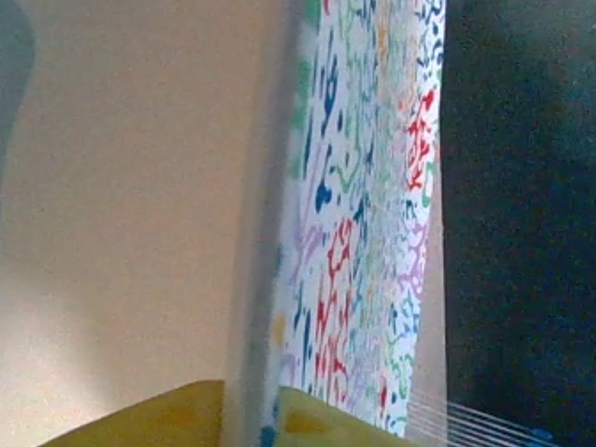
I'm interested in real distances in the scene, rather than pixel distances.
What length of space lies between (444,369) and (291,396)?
1.832ft

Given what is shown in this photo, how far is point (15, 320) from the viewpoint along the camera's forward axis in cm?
11.2

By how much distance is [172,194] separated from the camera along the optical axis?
0.485ft

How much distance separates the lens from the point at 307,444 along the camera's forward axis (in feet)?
0.248

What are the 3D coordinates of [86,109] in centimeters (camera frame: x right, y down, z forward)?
(-3.7, -2.0, 11.6)

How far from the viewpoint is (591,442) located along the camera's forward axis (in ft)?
2.086

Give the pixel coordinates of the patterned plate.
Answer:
[371, 101]

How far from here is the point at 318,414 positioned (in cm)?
8.2

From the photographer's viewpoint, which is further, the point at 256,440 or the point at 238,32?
the point at 238,32

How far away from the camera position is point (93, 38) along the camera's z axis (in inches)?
4.44

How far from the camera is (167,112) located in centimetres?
13.9

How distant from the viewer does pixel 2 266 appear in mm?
106

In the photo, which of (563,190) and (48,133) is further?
(563,190)

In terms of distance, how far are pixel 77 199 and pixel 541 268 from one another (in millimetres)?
383

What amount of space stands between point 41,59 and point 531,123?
11.60 inches

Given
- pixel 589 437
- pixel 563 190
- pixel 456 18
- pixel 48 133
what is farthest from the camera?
pixel 589 437

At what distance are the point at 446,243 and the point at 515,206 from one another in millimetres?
68

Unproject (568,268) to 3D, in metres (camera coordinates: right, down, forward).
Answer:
(0.163, 0.027, 0.441)
